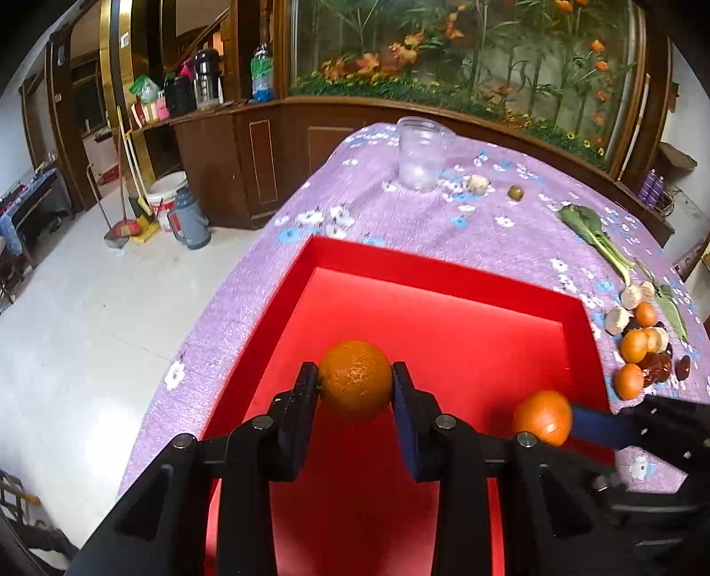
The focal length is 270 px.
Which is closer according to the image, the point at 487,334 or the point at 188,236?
the point at 487,334

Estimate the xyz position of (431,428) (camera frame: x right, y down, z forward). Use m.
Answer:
(0.023, 0.039, 0.074)

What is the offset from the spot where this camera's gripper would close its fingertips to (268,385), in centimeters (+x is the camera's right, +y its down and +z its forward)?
(-5.1, 1.8, 2.3)

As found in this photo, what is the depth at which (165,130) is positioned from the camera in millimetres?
1252

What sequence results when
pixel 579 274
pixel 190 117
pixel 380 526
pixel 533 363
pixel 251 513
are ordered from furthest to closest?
pixel 190 117, pixel 579 274, pixel 533 363, pixel 380 526, pixel 251 513

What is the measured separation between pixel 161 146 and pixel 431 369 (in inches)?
81.57

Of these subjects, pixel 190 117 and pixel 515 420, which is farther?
pixel 190 117

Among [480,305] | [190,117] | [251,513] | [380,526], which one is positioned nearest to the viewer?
[251,513]

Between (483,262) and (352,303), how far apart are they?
0.14 metres

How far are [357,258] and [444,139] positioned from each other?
0.689 feet

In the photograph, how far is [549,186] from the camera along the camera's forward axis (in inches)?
16.96

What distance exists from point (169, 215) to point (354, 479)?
160.7 centimetres

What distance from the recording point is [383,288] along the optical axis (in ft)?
0.69

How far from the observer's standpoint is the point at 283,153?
125.7 cm

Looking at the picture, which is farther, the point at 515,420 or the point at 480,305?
the point at 480,305

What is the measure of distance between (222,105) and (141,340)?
123.0cm

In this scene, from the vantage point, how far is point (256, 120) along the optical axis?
1.05 metres

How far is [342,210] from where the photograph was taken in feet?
0.91

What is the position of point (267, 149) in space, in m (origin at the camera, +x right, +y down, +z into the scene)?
(-0.443, -0.763, 1.193)

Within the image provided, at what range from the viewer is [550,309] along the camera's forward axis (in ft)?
0.61

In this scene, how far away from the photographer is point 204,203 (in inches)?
54.68

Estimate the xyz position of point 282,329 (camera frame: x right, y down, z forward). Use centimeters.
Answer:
(-4.8, 2.1, 17.8)

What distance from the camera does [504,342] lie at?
181mm

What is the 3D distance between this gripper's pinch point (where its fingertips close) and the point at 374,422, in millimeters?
39

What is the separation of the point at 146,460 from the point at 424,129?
41.7 centimetres

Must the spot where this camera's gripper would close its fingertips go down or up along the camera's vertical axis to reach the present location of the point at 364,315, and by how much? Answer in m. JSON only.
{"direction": "up", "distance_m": 0.023}

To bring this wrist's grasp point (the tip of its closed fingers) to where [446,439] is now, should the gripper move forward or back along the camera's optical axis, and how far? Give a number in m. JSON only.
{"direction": "back", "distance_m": 0.063}
